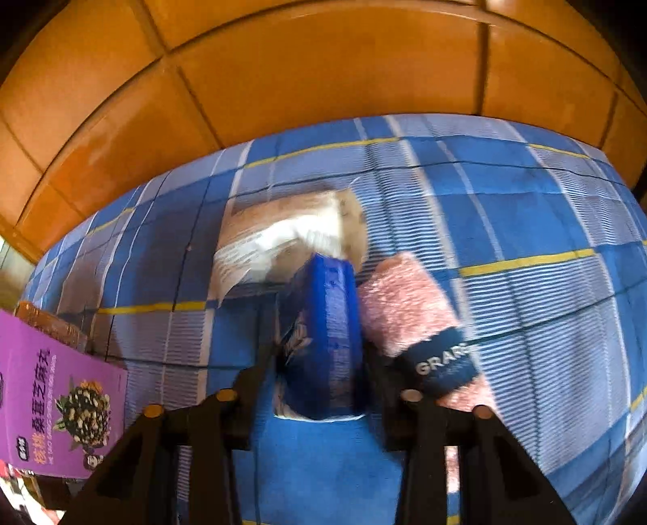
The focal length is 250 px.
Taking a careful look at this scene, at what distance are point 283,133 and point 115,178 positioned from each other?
32.3 cm

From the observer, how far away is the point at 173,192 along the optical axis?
0.249m

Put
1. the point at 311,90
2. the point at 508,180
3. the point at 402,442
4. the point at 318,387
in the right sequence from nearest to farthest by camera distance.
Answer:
the point at 402,442 → the point at 318,387 → the point at 508,180 → the point at 311,90

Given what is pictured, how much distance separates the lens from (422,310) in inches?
3.92

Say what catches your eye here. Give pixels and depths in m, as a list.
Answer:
- blue box (323, 326): 0.091 m
- pink fluffy roll (412, 307): 0.101 m
- beige plastic packet (283, 238): 0.138 m

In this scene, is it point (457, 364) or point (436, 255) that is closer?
point (457, 364)

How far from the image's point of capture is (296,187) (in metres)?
0.201

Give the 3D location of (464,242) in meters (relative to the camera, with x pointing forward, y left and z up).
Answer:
(0.147, -0.099, 0.027)

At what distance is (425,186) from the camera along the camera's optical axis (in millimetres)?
174

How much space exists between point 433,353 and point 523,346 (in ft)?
0.259

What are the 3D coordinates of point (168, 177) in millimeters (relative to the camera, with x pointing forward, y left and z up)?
(275, 205, 145)

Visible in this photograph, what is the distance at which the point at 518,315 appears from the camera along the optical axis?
0.117 meters

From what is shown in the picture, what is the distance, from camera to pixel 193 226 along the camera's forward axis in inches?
8.24

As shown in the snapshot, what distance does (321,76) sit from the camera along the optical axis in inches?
8.53

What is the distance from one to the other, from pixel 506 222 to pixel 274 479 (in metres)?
0.233

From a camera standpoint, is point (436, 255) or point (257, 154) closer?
point (436, 255)

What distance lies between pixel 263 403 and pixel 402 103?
0.340 metres

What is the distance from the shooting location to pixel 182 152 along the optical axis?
29.4 centimetres
